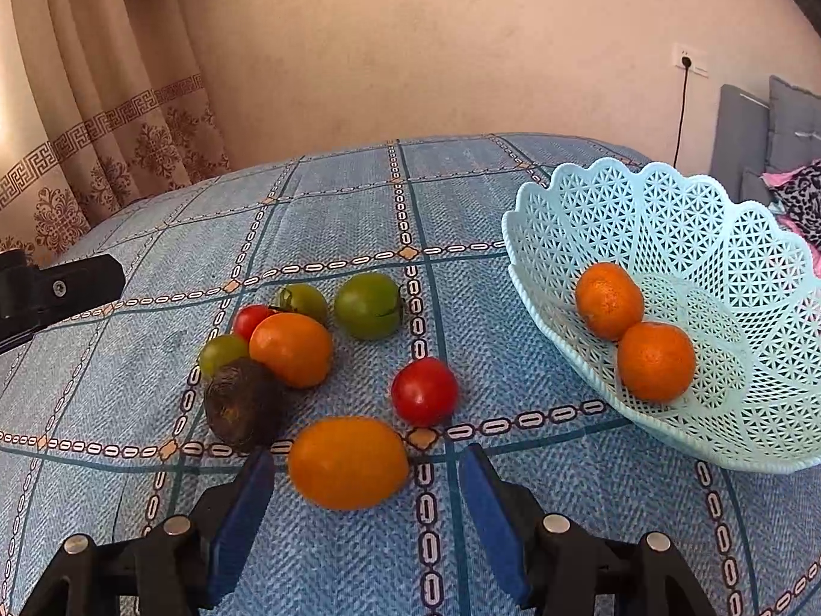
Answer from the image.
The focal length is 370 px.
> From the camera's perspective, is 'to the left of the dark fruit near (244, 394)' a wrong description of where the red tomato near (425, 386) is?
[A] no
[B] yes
[B] yes
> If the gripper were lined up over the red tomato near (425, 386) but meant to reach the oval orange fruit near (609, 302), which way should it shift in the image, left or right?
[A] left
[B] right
[B] right
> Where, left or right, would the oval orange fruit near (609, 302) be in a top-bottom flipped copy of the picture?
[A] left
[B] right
[B] right
